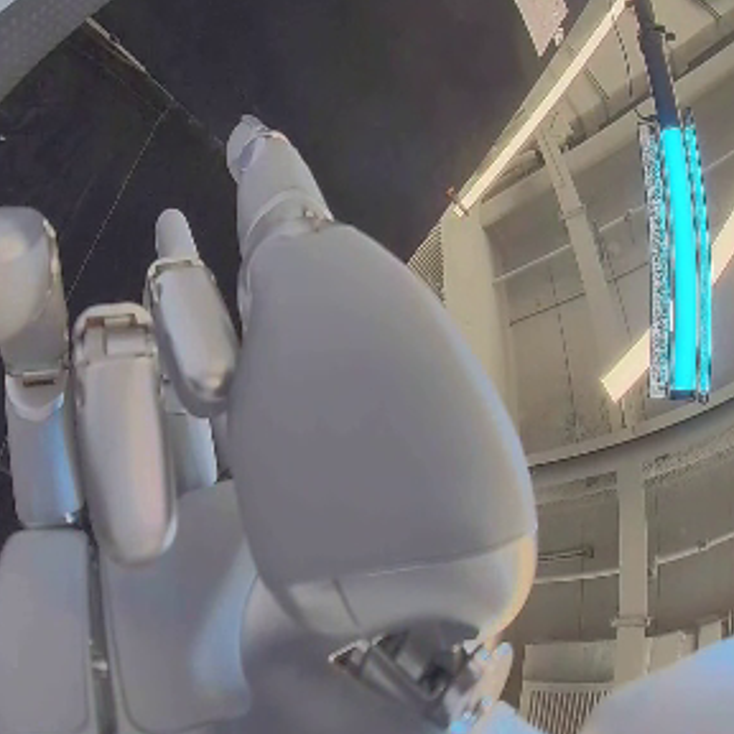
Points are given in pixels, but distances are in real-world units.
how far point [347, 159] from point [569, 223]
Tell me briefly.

Just about 1.98 m.

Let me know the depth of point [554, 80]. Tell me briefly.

Depth: 2.00 m.

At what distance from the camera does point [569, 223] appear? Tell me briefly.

Roughly 2.23 m from the viewpoint.

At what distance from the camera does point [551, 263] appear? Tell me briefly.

Around 2.81 m.

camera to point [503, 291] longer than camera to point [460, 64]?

yes

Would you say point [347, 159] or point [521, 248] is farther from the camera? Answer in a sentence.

That would be point [521, 248].

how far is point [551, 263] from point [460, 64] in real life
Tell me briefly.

About 2.31 m, straight-line.

